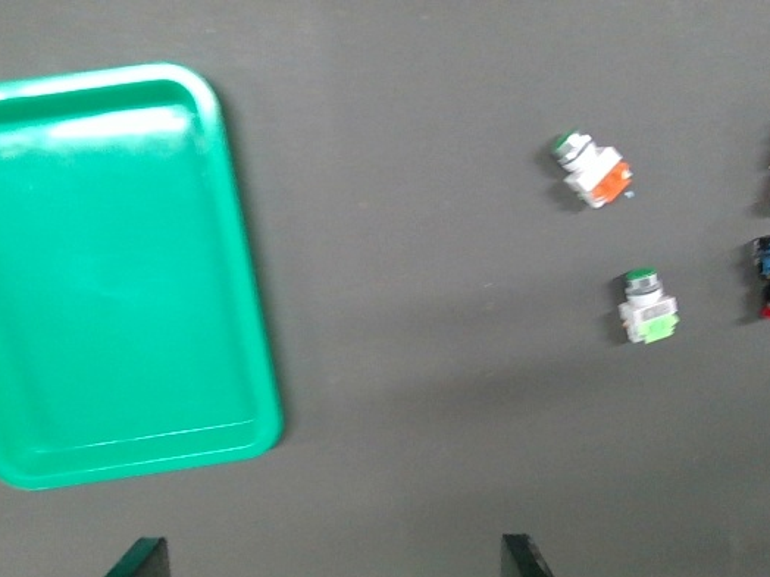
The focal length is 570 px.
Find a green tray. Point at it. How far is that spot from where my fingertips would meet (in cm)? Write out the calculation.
Where the fingertips would meet: pixel (337, 573), depth ≈ 16.4 cm
Green tray: pixel (72, 241), depth ≈ 47.5 cm
Forward = object depth - fingertip depth = 47.5 - 16.4 = 31.1 cm
Right of the fingertips ≈ -24.2 cm
Down from the fingertips ≈ -16.1 cm
Total distance = √(forward² + right² + down²) = √(31.1² + (-24.2)² + (-16.1)²) = 42.6 cm
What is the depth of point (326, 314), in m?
0.513
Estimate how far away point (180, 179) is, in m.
0.467
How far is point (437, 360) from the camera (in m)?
0.535
